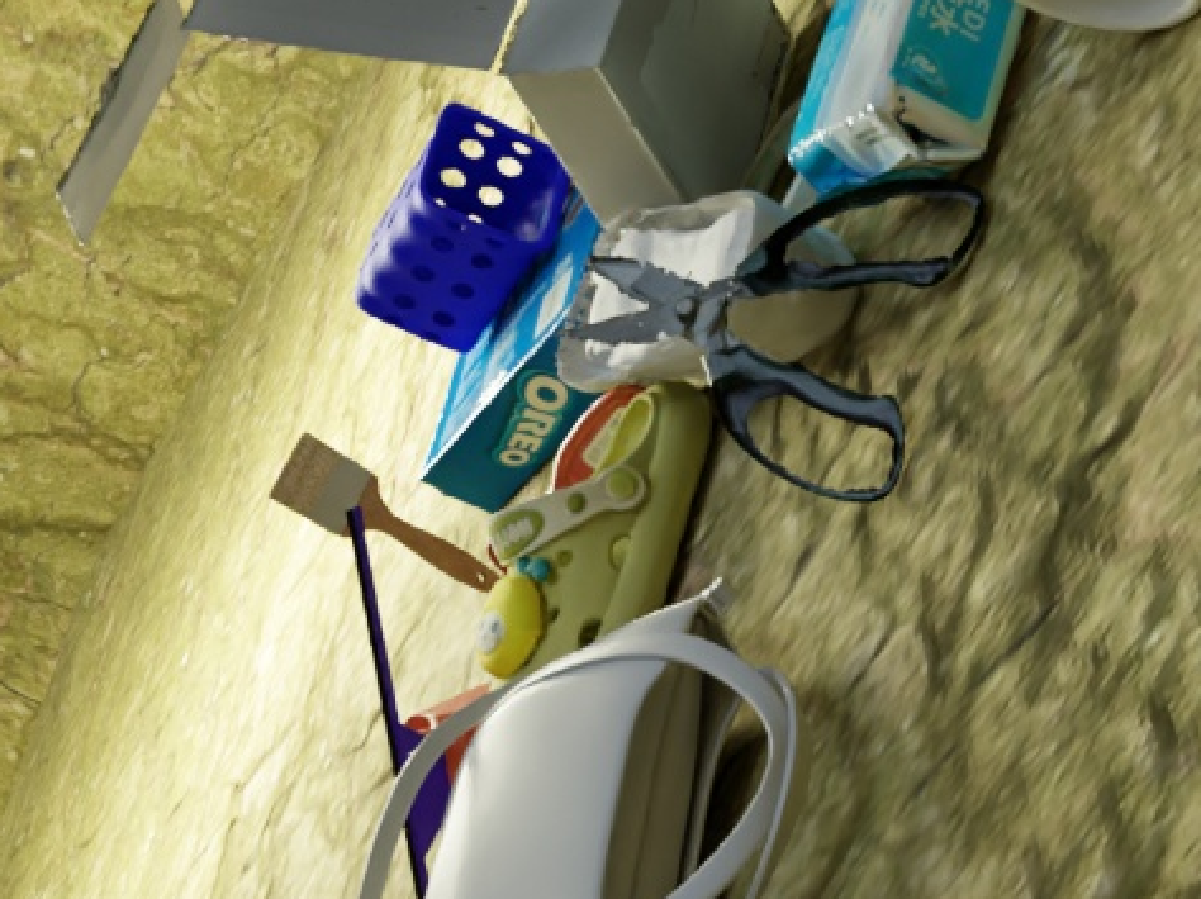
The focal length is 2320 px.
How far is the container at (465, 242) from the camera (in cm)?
135.7
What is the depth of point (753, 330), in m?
0.930
